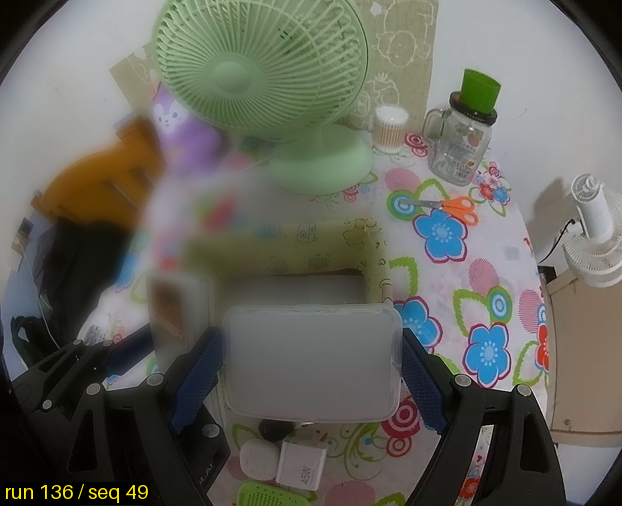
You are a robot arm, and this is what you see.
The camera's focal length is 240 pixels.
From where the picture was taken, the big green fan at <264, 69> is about 0.141 metres away.
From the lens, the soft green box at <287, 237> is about 0.216 metres away.
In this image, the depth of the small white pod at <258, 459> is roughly 0.195 metres.
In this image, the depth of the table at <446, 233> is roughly 0.293 metres.
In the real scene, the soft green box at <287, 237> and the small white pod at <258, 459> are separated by 0.240 metres, point to point.
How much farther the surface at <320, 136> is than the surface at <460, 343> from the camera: 0.095 metres.
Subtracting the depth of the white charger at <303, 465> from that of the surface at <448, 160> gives 0.109 metres.
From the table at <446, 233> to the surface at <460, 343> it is 0.150 metres.
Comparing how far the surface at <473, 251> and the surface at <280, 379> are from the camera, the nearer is the surface at <280, 379>.
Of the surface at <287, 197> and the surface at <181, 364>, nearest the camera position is the surface at <181, 364>.
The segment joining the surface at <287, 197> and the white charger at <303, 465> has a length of 0.355 metres.
